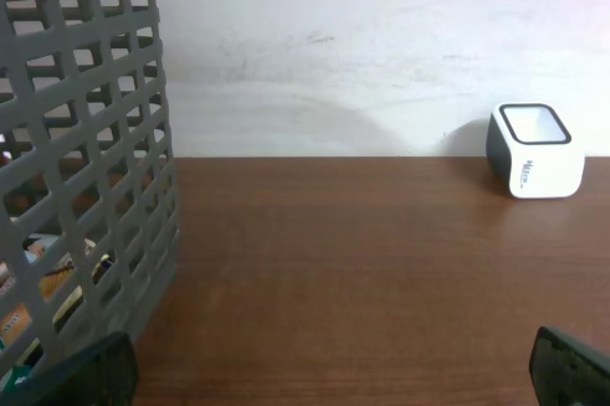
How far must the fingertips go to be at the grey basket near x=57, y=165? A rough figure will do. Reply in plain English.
About 171 mm.

